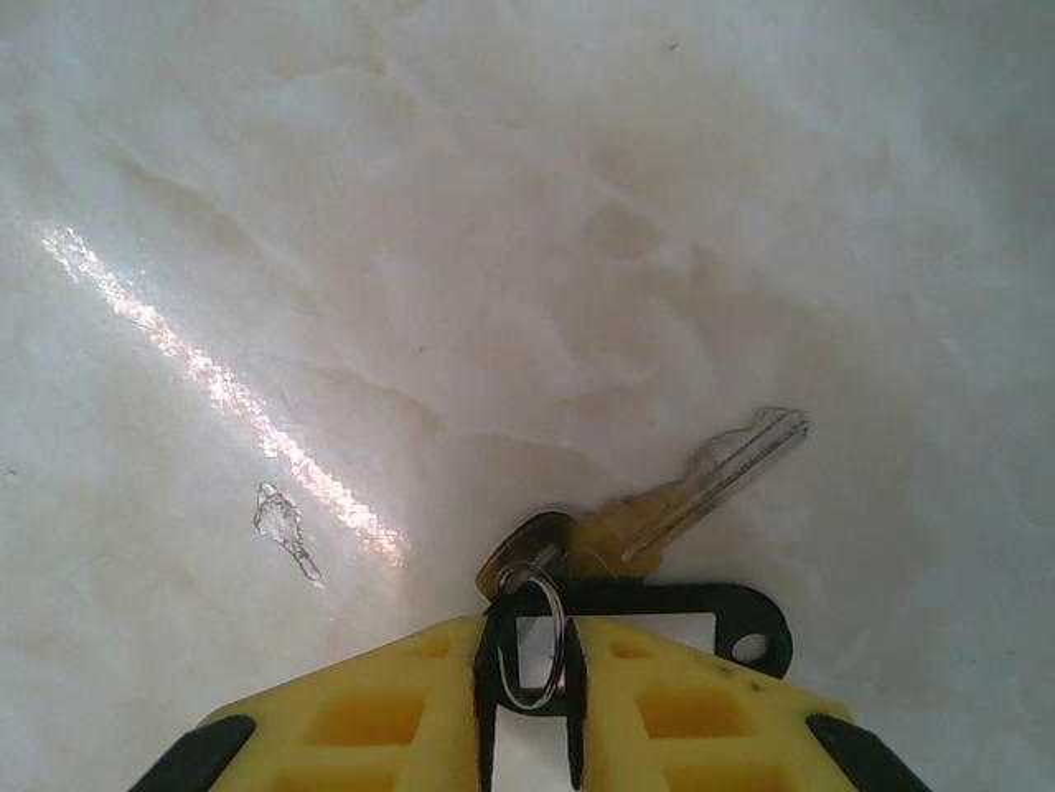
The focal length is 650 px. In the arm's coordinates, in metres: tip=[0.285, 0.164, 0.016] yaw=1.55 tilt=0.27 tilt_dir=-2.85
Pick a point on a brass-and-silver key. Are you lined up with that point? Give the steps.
Brass-and-silver key: at (620, 540)
Where the gripper would land: (534, 630)
Offset right in the image ≈ 0.013 m
Offset up in the image ≈ 0.013 m
Image right, in the arm's axes = (cos(yaw), sin(yaw)) = (cos(1.55), sin(1.55)) = (0.021, 1.000)
Image up, in the arm's axes = (-sin(yaw), cos(yaw)) = (-1.000, 0.021)
Move = offset right × image right + offset up × image up = 0.013 × (0.021, 1.000) + 0.013 × (-1.000, 0.021) = (-0.013, 0.013) m
New position = tip + move = (0.285, 0.164) + (-0.013, 0.013) = (0.272, 0.177) m
Length of the move = √((-0.013)² + 0.013²) = 0.018 m
Lined up (within 0.02 m)? 0.018 < 0.02, so yes
